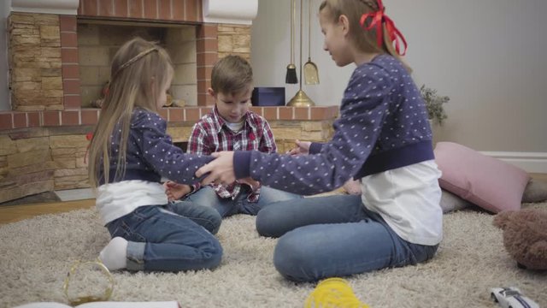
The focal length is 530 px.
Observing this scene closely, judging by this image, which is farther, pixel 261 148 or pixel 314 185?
pixel 261 148

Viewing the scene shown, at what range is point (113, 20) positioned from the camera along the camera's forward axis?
9.13 ft

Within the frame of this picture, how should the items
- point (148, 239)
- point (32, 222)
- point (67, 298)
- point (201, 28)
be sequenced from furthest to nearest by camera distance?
point (201, 28) > point (32, 222) > point (148, 239) > point (67, 298)

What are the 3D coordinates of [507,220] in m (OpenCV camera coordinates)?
(0.67, 0.19, 1.51)

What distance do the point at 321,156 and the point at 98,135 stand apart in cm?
56

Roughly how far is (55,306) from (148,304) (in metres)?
0.17

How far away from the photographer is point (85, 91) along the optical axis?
3.03 metres

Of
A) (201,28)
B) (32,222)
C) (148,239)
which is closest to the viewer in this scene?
(148,239)

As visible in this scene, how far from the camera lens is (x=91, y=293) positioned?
3.64 ft

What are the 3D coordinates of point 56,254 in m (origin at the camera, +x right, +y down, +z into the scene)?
(-0.59, 0.27, 1.43)

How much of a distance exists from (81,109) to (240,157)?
1.65 metres

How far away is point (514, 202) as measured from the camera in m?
1.88

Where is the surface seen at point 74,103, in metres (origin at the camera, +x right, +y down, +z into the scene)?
(-0.96, -0.25, 2.57)

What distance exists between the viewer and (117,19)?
108 inches

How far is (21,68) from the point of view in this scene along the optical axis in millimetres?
2422

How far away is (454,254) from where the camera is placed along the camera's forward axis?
1384 mm

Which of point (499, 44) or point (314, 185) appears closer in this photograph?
point (314, 185)

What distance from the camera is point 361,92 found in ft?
3.70

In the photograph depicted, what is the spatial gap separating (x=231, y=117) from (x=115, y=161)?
2.07 feet

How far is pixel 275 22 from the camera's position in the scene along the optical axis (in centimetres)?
340

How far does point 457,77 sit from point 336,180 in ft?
7.54

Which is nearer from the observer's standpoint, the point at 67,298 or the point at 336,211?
the point at 67,298

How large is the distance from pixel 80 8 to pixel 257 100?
1.02 metres
